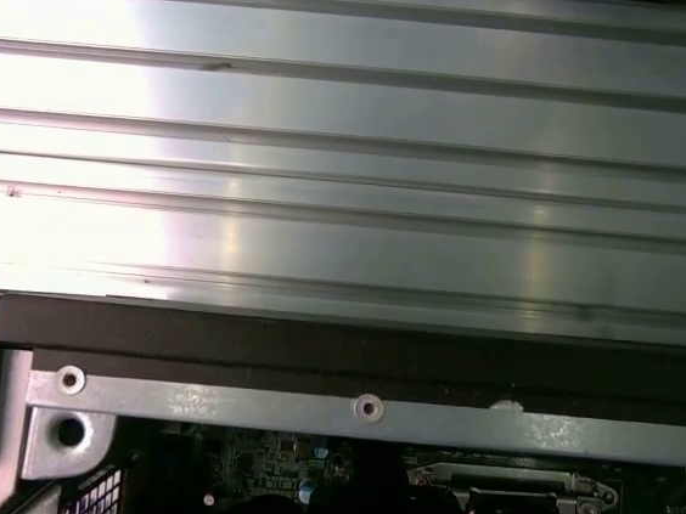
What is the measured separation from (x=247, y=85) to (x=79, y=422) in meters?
0.221

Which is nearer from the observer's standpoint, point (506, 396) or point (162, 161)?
point (506, 396)

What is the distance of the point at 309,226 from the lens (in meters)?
0.260

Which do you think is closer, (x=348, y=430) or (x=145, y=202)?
(x=348, y=430)

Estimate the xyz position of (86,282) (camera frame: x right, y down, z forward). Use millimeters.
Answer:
(-137, 14, 255)

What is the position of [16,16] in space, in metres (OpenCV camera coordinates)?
(-0.183, -0.135, 0.266)

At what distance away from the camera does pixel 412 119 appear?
0.264 metres

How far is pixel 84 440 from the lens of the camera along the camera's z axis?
8.0 centimetres

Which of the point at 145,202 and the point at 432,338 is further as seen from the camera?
the point at 145,202

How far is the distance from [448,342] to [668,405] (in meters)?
0.038

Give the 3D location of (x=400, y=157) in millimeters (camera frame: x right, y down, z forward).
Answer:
(31, -54, 263)

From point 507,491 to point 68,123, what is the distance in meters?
0.293

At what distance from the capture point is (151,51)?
0.869 ft

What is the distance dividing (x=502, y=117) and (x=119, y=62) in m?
0.214

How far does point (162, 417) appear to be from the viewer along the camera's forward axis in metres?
0.079

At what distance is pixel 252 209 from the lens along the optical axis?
0.854 ft

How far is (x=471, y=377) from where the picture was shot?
79mm

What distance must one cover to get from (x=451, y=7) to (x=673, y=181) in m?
0.155

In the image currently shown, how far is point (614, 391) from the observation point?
79 millimetres

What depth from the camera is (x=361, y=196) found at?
260mm

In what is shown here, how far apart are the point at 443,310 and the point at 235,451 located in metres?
0.126
